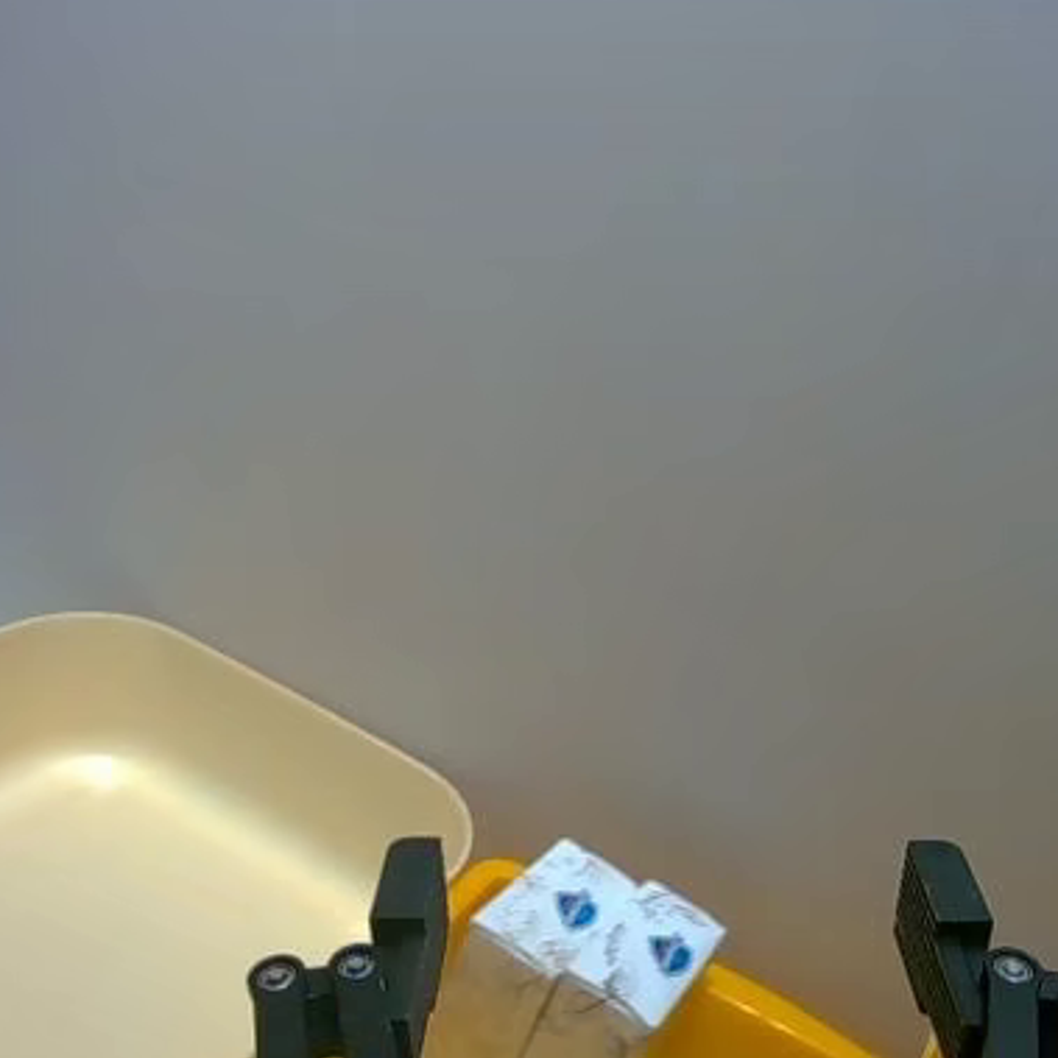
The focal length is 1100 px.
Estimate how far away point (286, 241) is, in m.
0.42
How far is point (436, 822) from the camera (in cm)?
46.7
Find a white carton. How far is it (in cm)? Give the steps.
Location: (623, 984)
Edges: (556, 990), (647, 1046)
Span in pixels = sqrt((647 - 556)**2 + (1046 - 990)**2) = 107 px
True span ~ 3.4 cm
Depth = focal length * true span / span in pixels = 1100 * 3.4 / 107 = 35.0 cm
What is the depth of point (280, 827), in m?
0.52
